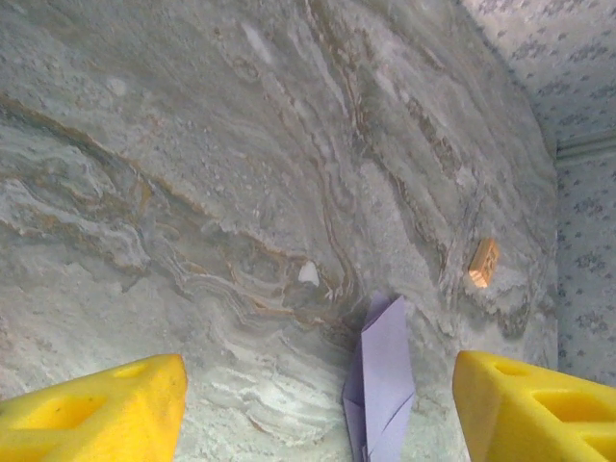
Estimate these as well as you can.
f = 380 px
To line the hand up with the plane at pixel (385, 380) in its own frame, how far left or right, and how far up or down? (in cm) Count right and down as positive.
6.0, 18.8
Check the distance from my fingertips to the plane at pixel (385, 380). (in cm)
26.3
